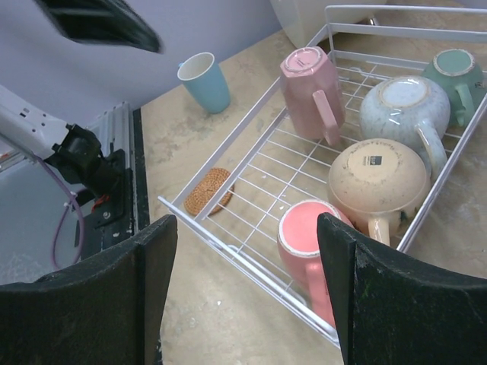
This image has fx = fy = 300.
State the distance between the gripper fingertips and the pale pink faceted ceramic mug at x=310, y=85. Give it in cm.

About 28.5 centimetres.

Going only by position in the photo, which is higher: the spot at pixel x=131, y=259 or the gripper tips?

The gripper tips.

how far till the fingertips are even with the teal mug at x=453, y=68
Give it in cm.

About 24.9 centimetres.

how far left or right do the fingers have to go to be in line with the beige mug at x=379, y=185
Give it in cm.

12.3 centimetres to the right.

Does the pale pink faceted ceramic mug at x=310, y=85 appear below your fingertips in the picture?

No.

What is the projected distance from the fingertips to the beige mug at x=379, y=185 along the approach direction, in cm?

About 9.2 centimetres.

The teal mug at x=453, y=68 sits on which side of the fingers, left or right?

Right.

